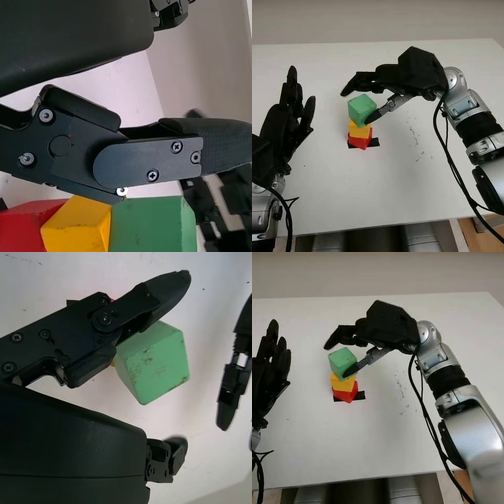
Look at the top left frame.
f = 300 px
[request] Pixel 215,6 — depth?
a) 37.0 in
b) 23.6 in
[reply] b
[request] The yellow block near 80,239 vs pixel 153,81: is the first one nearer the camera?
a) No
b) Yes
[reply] b
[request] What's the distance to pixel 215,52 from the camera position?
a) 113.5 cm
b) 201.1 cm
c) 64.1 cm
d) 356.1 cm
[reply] c
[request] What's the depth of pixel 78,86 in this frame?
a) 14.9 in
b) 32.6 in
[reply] a
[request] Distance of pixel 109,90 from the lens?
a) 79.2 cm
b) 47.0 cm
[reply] b
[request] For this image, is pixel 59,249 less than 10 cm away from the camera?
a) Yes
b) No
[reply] b
